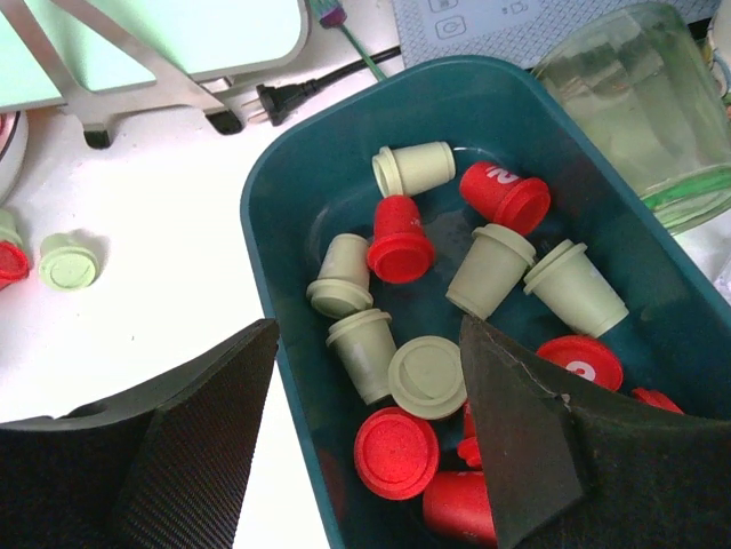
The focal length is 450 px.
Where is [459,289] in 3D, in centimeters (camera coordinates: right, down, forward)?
(4.6, 0.6, 23.0)

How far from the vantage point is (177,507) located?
0.251ft

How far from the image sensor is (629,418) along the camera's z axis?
6.7 cm

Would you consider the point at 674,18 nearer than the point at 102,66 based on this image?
Yes

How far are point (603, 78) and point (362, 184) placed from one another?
0.146 m

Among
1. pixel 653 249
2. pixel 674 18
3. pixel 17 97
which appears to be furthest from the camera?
pixel 17 97

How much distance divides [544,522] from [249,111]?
349 mm

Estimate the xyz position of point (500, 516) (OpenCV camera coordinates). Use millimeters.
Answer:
(32, 57, 106)

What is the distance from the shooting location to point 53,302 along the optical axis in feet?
1.096

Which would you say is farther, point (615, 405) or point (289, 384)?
point (289, 384)

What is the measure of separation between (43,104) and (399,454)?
1.302 ft

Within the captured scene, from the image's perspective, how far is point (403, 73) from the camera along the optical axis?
24.2 centimetres

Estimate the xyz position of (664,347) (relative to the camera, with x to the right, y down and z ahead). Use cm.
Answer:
(13.3, 3.1, 20.0)

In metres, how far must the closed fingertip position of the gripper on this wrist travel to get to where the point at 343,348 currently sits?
0.080

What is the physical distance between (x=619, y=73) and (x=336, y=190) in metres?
0.166

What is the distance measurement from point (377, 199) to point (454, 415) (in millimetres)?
142

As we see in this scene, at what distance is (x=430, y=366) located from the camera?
20.4cm

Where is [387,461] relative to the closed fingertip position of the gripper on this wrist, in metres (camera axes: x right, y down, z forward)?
(0.014, 0.061, 0.042)

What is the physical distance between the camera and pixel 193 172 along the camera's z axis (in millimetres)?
351

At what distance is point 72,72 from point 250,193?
0.212m

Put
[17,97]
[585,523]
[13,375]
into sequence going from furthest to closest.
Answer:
[17,97]
[13,375]
[585,523]

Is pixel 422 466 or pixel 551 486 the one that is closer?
pixel 551 486

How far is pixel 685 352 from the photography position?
0.615 ft

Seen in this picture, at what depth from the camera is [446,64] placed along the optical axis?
9.37 inches

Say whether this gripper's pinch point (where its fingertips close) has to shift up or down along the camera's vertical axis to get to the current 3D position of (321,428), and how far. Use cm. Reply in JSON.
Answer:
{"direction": "down", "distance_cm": 4.7}

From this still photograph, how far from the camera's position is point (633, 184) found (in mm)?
196

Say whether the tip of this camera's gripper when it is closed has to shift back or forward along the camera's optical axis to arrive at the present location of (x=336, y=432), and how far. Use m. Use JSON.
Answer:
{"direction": "forward", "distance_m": 0.054}
